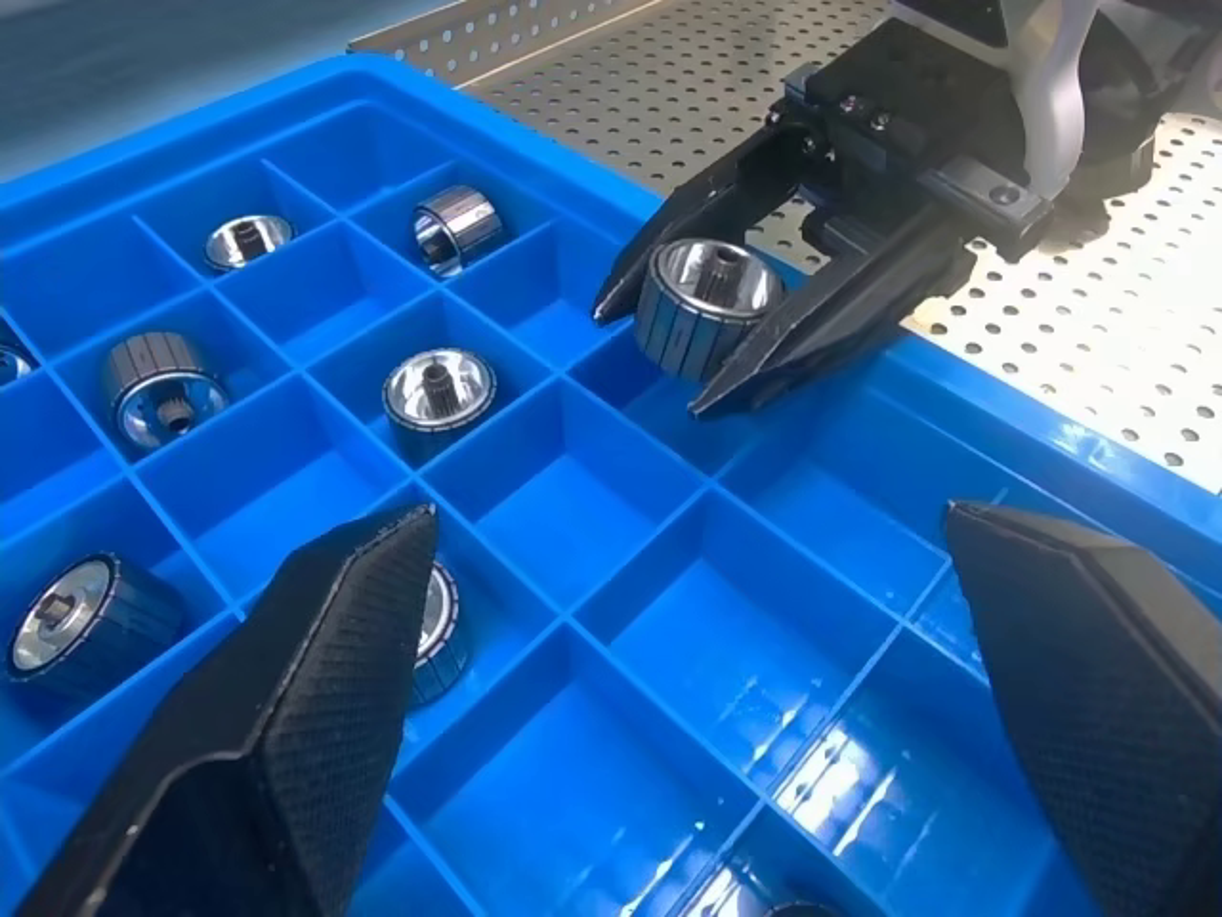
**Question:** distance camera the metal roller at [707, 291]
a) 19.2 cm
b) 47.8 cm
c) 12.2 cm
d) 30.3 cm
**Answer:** a

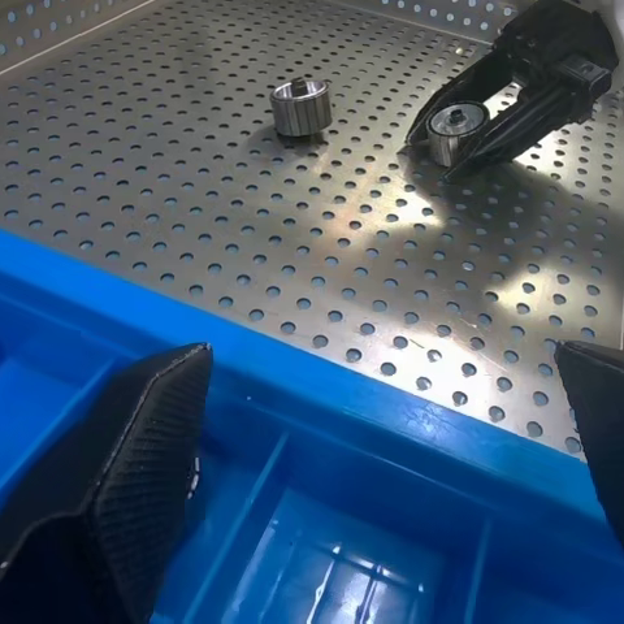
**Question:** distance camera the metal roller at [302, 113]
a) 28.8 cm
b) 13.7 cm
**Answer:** a

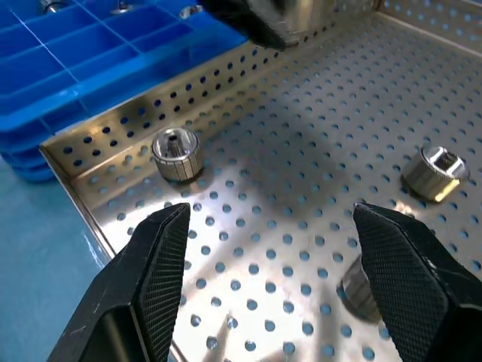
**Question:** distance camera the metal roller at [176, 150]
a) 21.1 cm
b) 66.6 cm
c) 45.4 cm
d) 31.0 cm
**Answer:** a

